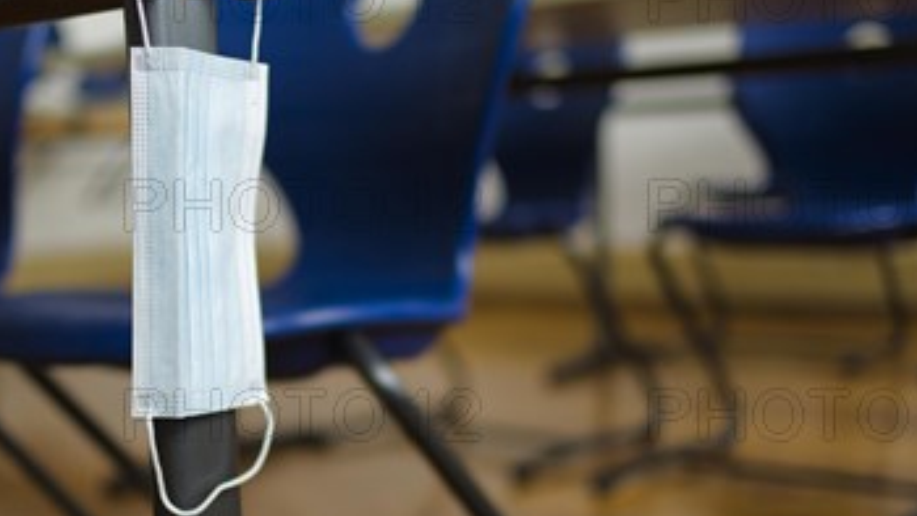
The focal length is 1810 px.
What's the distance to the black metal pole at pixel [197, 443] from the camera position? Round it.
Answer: The camera is separated from the black metal pole at pixel [197, 443] by 91 cm.
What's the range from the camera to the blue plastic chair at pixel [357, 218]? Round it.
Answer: The blue plastic chair at pixel [357, 218] has a depth from the camera of 151 cm.
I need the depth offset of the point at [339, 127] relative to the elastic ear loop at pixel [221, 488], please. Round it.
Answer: Subtracting the depth of the elastic ear loop at pixel [221, 488] from that of the point at [339, 127] gives 60 cm.
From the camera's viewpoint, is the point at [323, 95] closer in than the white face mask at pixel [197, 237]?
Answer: no
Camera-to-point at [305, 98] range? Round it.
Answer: Judging by eye, the point at [305, 98] is 154 cm from the camera.
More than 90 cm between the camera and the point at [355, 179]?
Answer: yes
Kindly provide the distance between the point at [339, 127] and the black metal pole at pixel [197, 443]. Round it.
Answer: The distance of the point at [339, 127] from the black metal pole at pixel [197, 443] is about 64 cm.
